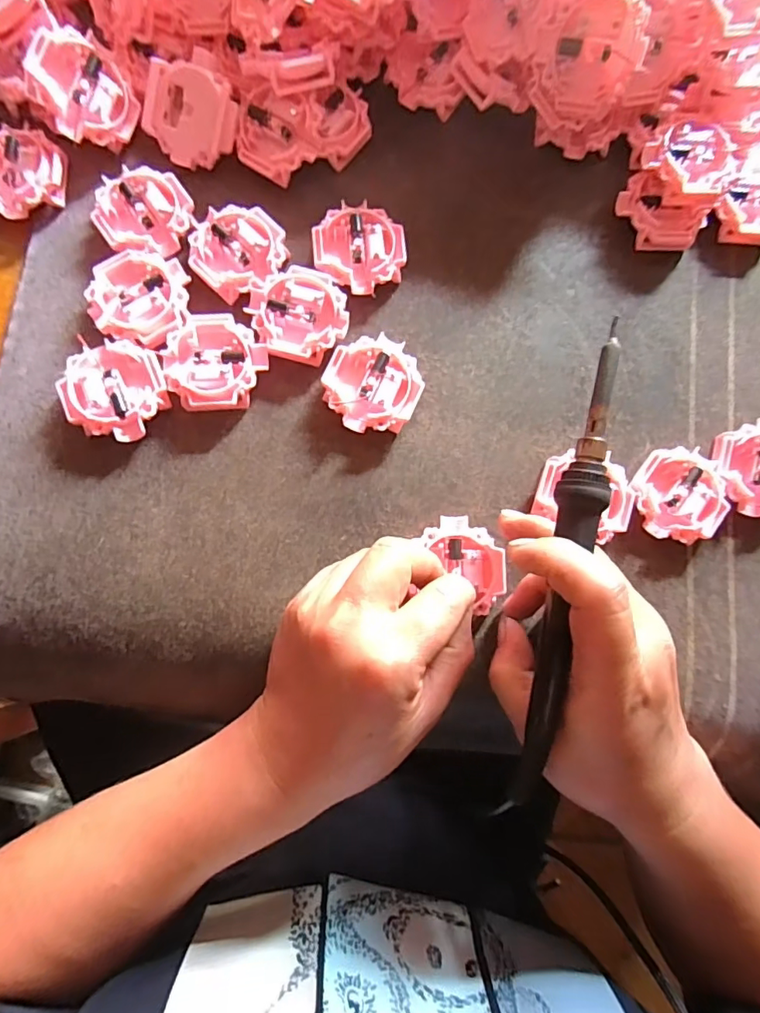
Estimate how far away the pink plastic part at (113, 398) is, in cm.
27.1
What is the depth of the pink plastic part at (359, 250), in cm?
29.3
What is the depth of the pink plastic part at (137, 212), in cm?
28.9
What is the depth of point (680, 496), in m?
0.278
